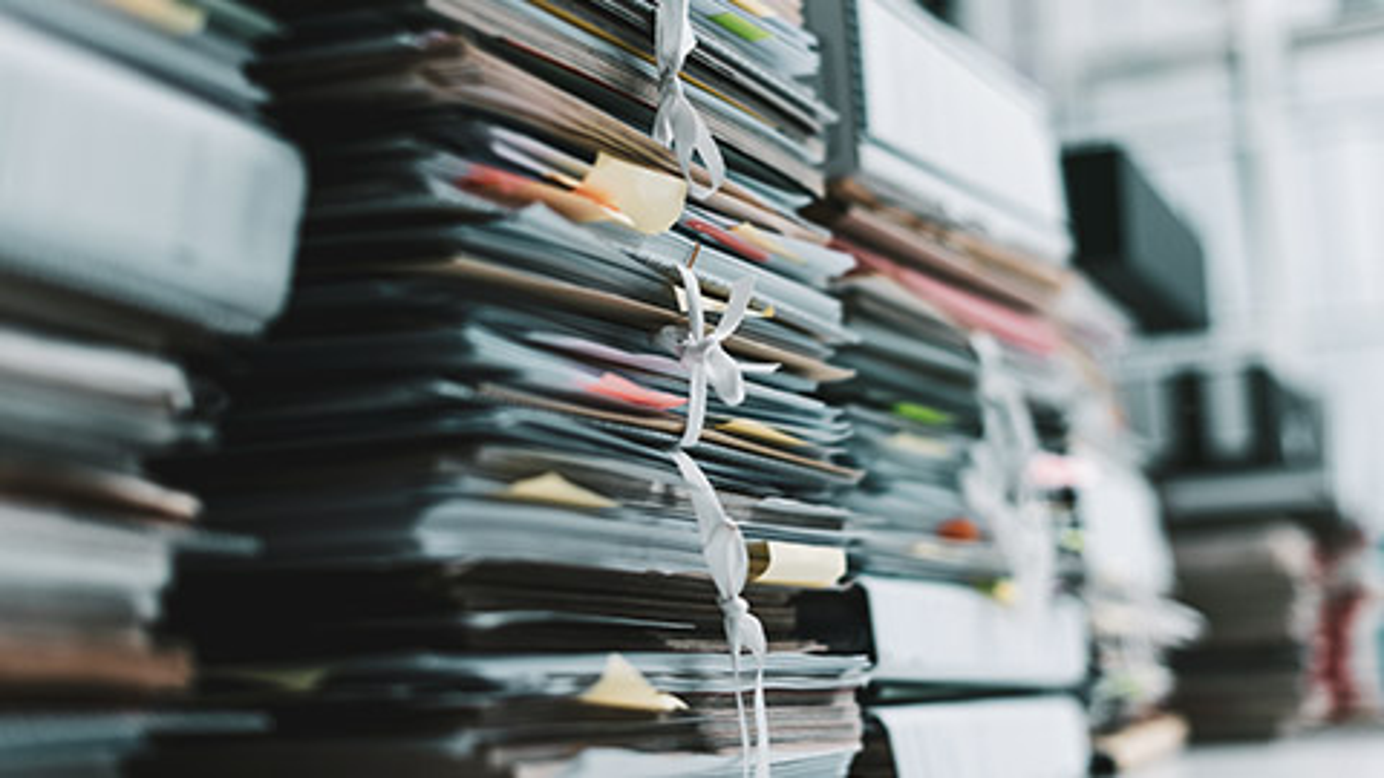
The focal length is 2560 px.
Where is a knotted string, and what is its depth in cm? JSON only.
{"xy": [713, 352], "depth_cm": 150.8}
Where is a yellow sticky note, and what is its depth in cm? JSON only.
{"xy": [557, 494], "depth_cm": 133.9}
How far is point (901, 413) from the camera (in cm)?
198.7
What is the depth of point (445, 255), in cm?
130.9
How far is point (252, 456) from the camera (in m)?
1.336
